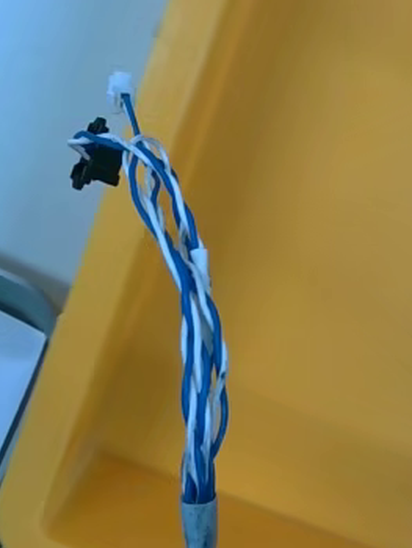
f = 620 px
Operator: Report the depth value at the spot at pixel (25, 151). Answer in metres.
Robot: 0.256m.
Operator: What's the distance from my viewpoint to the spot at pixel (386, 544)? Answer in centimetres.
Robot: 27.7cm.
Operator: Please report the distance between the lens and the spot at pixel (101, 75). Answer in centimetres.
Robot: 25.0cm.
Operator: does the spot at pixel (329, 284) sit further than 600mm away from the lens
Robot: No.
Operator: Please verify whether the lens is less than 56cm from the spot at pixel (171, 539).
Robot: Yes.
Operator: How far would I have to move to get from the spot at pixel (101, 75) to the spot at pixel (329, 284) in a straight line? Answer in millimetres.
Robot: 126mm.
